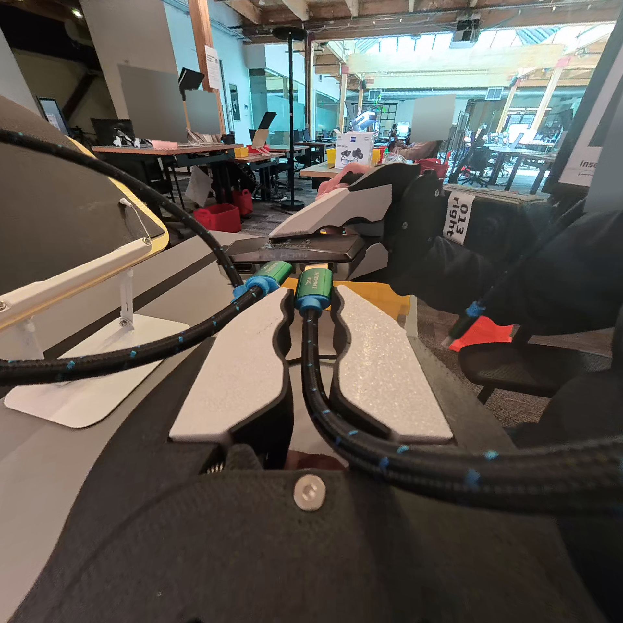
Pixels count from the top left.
Quick one: depth of the surface at <170, 181>, in centimetres? Just the number. 276.2
Checking: how far is the surface at <80, 259> from my camera right now, in centimetres? Just the number. 33.6
I'm wondering how far the surface at <567, 247> is from the surface at <201, 285>. Answer in centimetres. Just the number. 66.8
Q: distance between the surface at <240, 230> and the surface at <294, 204>, in centimetres? Just the number. 116.6
Judge whether the surface at <567, 247> lies more than 18 cm away from the camera. yes
ok so the surface at <240, 230> and the surface at <279, 425>, which one is further away from the camera in this shot surface at <240, 230>
Under 180 cm from the camera, the surface at <294, 204>? no
